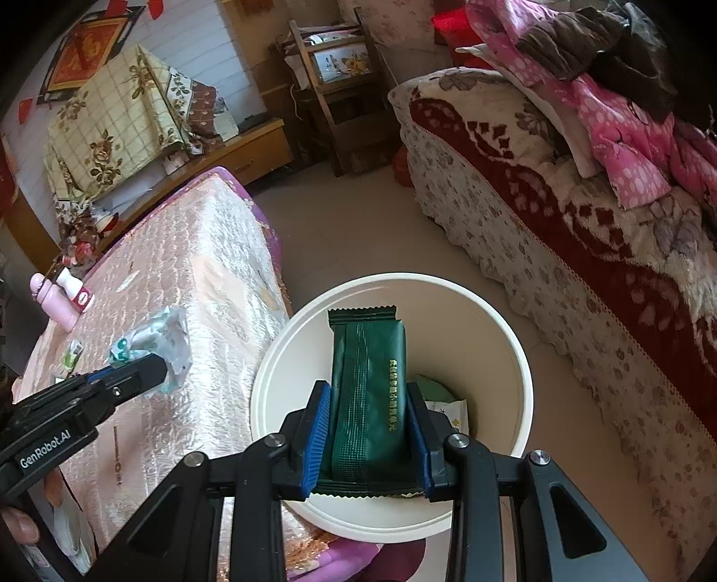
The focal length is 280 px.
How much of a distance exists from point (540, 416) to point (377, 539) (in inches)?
19.72

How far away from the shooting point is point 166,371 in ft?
0.442

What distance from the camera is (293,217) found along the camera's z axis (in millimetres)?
1200

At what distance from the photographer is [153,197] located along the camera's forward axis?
1.083m

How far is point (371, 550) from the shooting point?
0.203 m

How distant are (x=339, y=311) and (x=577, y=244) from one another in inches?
14.54

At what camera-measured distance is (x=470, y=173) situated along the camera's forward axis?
500 mm

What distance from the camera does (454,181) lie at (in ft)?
1.938

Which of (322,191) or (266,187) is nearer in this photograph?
(322,191)

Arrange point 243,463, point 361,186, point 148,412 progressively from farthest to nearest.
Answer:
point 361,186
point 148,412
point 243,463

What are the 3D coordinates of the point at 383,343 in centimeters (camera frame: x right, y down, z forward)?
(1.0, 1.3, 12.6)

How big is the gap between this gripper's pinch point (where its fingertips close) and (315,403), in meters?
0.035

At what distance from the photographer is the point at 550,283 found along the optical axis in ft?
1.370

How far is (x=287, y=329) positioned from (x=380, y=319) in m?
0.188

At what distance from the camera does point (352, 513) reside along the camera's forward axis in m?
0.198

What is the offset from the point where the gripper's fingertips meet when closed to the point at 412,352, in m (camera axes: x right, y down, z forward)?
(0.075, 0.020, 0.280)

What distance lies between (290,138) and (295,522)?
1.757m

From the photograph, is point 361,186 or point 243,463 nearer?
point 243,463

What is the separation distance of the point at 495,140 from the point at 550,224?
0.616 ft

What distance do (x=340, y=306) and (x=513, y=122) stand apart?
439 mm

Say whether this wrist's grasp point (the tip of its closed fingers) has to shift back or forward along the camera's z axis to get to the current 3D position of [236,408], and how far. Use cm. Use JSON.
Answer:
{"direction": "forward", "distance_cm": 8.7}

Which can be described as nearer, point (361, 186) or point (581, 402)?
point (581, 402)

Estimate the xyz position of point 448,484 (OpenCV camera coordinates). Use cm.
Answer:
(2.4, 4.6, 6.2)

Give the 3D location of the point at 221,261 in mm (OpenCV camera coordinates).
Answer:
(-199, -75, 348)

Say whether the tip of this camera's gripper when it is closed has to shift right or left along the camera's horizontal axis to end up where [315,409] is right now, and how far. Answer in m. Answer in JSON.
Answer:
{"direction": "left", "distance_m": 0.019}

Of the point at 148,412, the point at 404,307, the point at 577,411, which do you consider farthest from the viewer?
the point at 577,411

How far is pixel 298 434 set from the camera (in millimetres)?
83
